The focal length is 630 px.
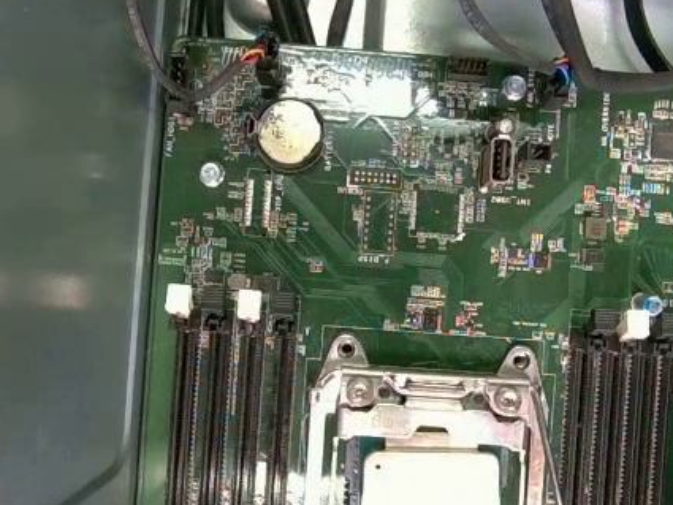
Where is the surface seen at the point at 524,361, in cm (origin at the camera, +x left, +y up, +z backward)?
(-6.1, -3.5, -19.8)

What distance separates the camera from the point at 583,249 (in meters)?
0.199

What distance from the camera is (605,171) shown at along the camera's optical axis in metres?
0.202

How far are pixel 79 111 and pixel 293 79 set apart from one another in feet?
0.244

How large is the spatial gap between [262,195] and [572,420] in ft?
0.399

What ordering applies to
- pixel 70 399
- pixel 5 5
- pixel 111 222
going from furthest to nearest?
pixel 111 222
pixel 70 399
pixel 5 5

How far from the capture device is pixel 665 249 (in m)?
0.200

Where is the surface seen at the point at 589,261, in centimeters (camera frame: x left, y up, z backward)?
(-8.1, -0.3, -19.8)

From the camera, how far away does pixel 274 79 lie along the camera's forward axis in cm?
20.0

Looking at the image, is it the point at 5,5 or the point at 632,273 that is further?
the point at 632,273

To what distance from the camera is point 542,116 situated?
203mm

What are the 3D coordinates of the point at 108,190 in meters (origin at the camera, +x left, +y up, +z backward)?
(0.060, 0.016, -0.170)

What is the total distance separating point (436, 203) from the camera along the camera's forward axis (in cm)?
20.1

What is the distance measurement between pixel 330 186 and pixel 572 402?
0.340 ft

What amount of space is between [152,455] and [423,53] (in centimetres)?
16.0

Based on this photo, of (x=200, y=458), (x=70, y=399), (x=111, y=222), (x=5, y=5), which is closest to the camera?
(x=5, y=5)

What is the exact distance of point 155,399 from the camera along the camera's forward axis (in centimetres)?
19.6

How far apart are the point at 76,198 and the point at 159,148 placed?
5.8 cm

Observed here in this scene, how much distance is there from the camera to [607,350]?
0.624ft

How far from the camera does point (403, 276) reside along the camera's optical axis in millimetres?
200

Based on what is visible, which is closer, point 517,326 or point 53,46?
point 53,46

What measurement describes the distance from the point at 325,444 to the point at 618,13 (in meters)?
0.177

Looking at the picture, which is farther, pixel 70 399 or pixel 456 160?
pixel 456 160
